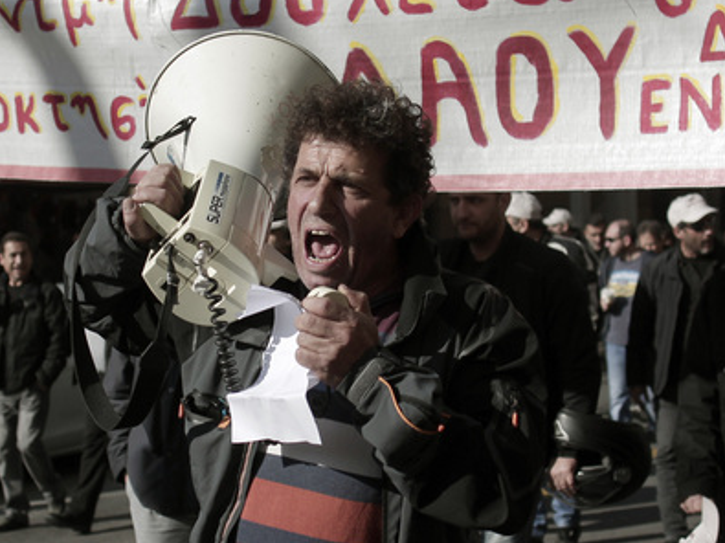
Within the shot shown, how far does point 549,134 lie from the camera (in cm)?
337

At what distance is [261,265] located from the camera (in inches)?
96.3

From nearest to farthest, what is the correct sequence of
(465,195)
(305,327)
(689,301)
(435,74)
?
(305,327)
(435,74)
(465,195)
(689,301)

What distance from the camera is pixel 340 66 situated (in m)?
3.55

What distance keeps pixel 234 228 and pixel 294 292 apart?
0.89 ft

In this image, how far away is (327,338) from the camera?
2120mm

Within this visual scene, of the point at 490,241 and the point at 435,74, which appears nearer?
the point at 435,74

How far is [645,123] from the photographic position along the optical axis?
326 cm

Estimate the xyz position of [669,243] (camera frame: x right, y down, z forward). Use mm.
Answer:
(2517, -234, 11088)

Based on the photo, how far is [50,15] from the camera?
3.70 meters

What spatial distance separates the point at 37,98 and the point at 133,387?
4.60 feet

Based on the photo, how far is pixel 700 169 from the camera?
10.5 feet

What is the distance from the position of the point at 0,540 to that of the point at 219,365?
609cm

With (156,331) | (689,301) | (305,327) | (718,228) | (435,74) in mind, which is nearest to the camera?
(305,327)

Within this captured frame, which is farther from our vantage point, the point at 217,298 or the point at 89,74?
the point at 89,74

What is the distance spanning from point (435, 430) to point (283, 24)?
5.56ft

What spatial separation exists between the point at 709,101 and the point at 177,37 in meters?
1.40

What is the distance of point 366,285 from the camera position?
2.45 m

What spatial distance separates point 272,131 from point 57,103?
4.47 feet

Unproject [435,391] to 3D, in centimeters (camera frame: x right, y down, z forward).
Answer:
(12, 19, 217)

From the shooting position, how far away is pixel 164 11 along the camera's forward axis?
11.8 feet

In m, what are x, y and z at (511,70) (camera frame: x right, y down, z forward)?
(0.38, -0.51, 3.42)
